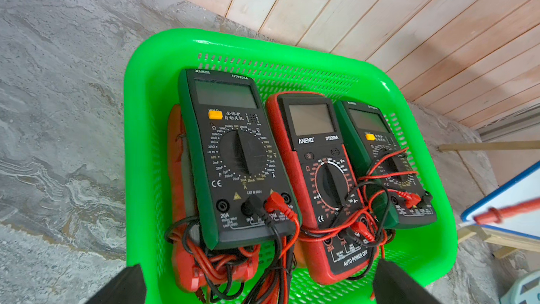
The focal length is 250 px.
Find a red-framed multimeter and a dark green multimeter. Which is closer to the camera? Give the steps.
Red-framed multimeter: pixel (300, 112), depth ≈ 26.9 cm
Dark green multimeter: pixel (237, 162), depth ≈ 20.4 cm
Compare the depths: 20.4 < 26.9
Closer to the camera: dark green multimeter
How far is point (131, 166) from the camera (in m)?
0.172
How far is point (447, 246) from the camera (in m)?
0.289
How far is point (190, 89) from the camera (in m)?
0.233
